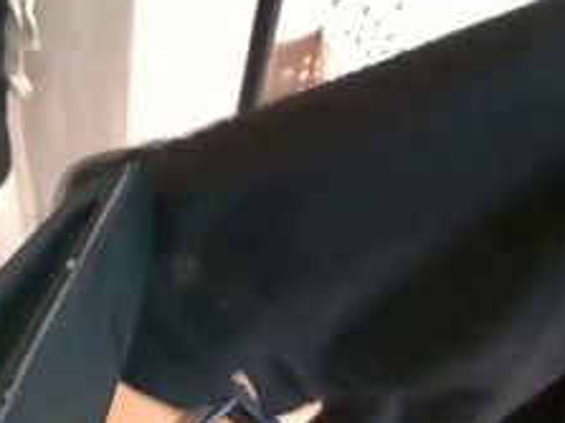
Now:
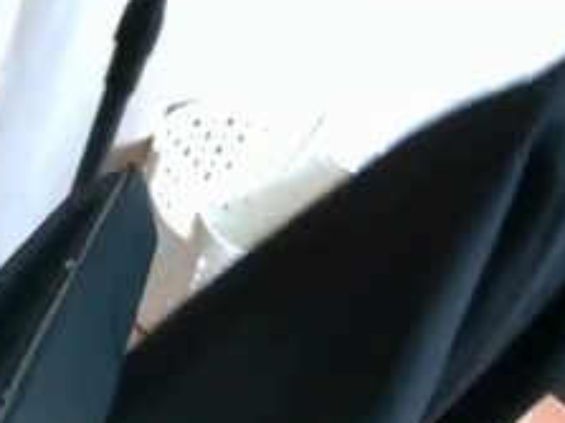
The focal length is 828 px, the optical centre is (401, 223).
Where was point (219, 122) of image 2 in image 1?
[388, 9]
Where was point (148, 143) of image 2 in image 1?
[317, 36]
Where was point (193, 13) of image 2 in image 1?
out of view
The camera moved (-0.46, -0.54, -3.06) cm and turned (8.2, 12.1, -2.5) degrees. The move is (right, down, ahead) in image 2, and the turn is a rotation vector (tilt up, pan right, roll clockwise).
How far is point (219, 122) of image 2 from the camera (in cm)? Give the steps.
In image 1: (388, 9)
Lens distortion: small
Corrected for the turn = (388, 9) rotated by (-8.2, -12.1, 2.5) degrees = (219, 124)
Parallax in y = 124 - 122 = 2 px, too small to triangulate
Depth ≈ 148.2 cm
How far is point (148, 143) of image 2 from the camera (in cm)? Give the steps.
In image 1: (317, 36)
Lens distortion: small
Corrected for the turn = (317, 36) rotated by (-8.2, -12.1, 2.5) degrees = (144, 145)
Parallax in x = 144 - 148 = -4 px, too small to triangulate
Depth ≈ 133.7 cm
